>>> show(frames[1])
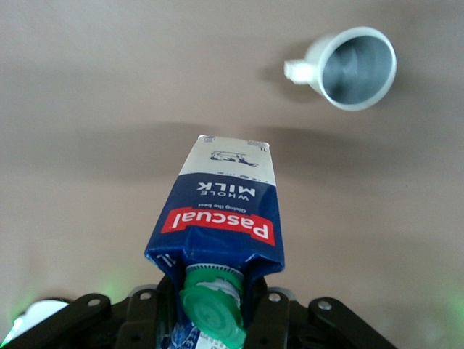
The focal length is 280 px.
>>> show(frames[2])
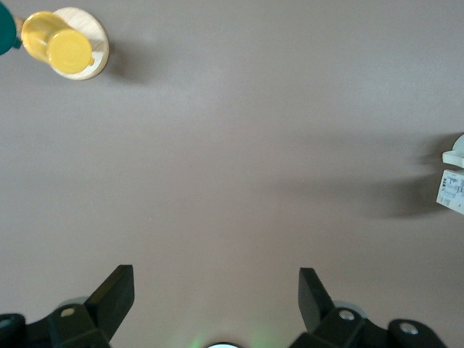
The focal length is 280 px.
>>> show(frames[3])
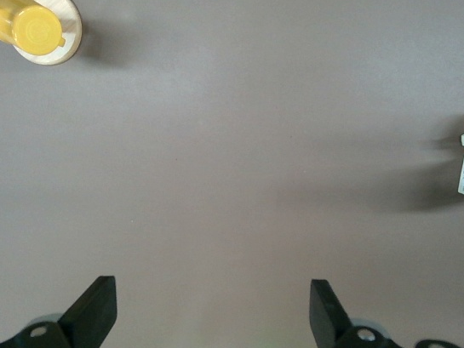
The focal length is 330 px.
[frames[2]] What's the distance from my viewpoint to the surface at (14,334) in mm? It's about 94 millimetres away.
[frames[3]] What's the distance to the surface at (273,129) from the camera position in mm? 601 millimetres or so.
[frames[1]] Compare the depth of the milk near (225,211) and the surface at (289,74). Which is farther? Probably the surface at (289,74).
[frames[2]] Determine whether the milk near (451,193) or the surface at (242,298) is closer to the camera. The milk near (451,193) sits closer.
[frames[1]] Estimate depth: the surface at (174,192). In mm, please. Close to 167 millimetres.
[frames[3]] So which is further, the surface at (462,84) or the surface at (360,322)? It would be the surface at (360,322).
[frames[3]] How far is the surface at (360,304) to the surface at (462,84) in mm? About 457 millimetres, straight-line.
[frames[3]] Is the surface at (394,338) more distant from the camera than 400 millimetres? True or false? True
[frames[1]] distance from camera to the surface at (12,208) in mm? Depth: 502 millimetres.
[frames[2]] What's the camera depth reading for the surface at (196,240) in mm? 644 millimetres or so.
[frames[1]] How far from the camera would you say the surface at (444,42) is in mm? Looks like 381 millimetres.
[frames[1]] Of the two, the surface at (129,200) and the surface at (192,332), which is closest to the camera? The closer one is the surface at (192,332).
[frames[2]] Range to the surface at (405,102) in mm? The depth is 549 millimetres.
